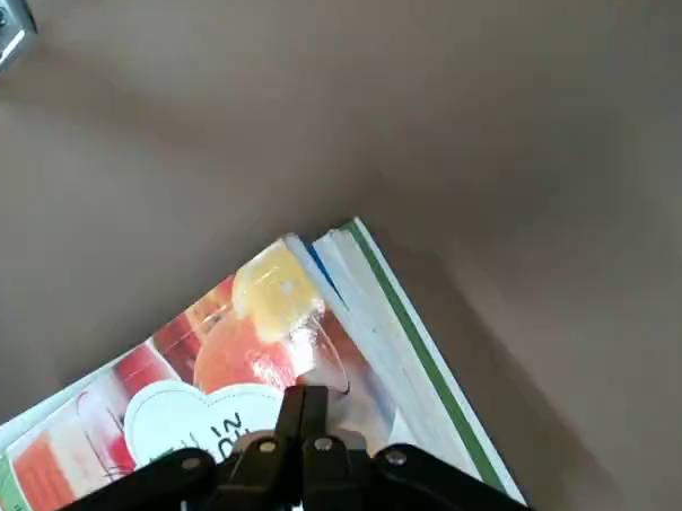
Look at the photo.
Estimate how far from the lens the spot at <177, 415> is.
170 mm
does the spot at <597, 156> sit closer to the lens than the spot at <93, 89> does
Return a boolean.
true
distance the spot at <597, 156> and the spot at <529, 245>
43 mm
